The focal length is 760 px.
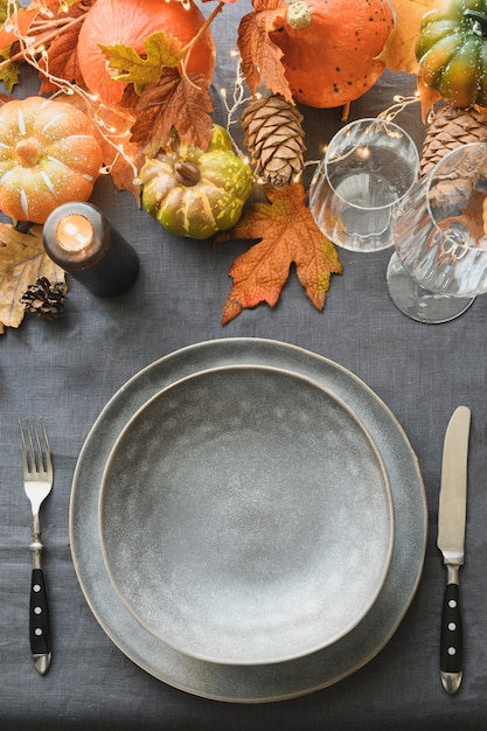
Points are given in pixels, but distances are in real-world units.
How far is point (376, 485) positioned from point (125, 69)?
52 centimetres

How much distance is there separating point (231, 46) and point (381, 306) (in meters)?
0.38

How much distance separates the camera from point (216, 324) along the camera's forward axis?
2.96 ft

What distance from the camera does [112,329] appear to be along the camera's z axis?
0.91 m

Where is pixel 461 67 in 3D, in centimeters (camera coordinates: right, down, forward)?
(23, -32, 82)

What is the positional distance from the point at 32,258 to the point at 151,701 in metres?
0.53

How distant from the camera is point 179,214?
0.85m

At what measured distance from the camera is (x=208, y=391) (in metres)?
0.83

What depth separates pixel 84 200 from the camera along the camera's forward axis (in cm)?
92

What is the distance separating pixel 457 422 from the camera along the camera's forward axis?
85cm

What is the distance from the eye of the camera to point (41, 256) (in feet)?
3.05

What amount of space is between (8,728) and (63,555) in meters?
0.20

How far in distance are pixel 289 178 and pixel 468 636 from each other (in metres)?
0.54

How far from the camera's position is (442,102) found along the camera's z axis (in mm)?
940

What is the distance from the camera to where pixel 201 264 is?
92 cm

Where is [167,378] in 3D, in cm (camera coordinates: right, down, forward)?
(-9, 2, 87)

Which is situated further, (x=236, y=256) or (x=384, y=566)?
(x=236, y=256)

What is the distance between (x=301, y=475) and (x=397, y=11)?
1.79 ft

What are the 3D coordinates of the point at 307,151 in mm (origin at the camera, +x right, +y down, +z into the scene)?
(79, -263, 937)
